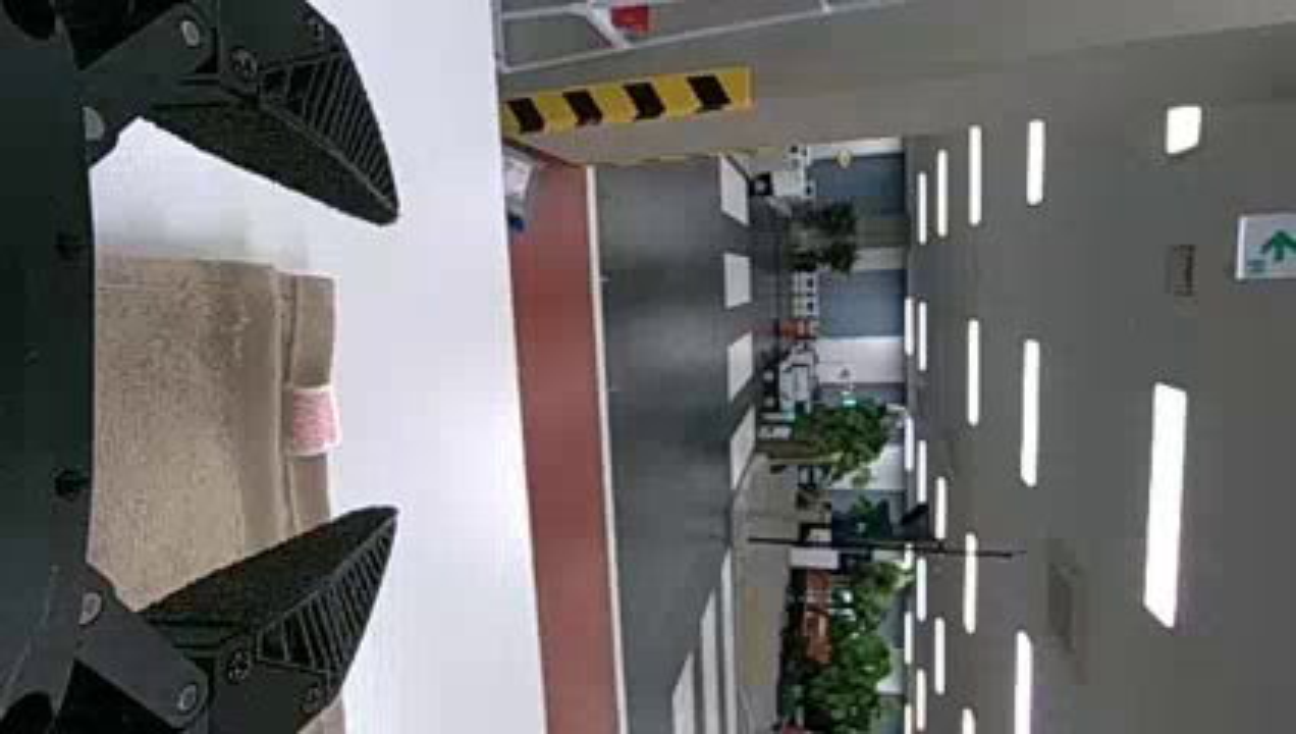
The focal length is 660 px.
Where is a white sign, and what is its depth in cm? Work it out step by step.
Location: (1257, 267)
Opposite edges: (1265, 215), (1265, 276)
Apparent size = 276 - 215 = 61 px
Actual size: about 21.2 cm
Depth = focal length * actual size / apparent size = 660 * 21.2 / 61 = 229.4 cm
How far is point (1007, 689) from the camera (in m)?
6.37
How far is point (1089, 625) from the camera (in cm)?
444.0
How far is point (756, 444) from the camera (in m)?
8.46
